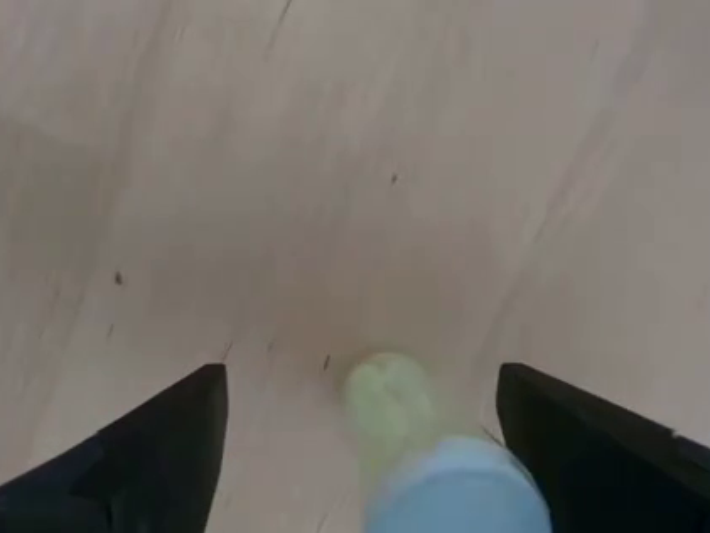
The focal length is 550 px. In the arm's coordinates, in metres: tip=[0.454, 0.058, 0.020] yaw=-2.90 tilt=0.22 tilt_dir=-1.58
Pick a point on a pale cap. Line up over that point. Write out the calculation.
Pale cap: pixel (456, 513)
Spot straight below the gripper: (352, 388)
Error right in the image ≈ 0.009 m
Error up in the image ≈ -0.006 m
Image right, in the arm's axes = (cos(yaw), sin(yaw)) = (cos(-2.90), sin(-2.90)) = (-0.971, -0.239)
Image up, in the arm's axes = (-sin(yaw), cos(yaw)) = (0.239, -0.971)
Move = error right × image right + error up × image up = 0.009 × (-0.971, -0.239) + (-0.006) × (0.239, -0.971) = (-0.010, 0.004) m
Goal = tip + move = (0.454, 0.058) + (-0.010, 0.004) = (0.444, 0.062) m
Length of the move = √((-0.010)² + 0.004²) = 0.011 m
Lined up to begin with (within 0.02 m)? 0.011 < 0.02, so yes
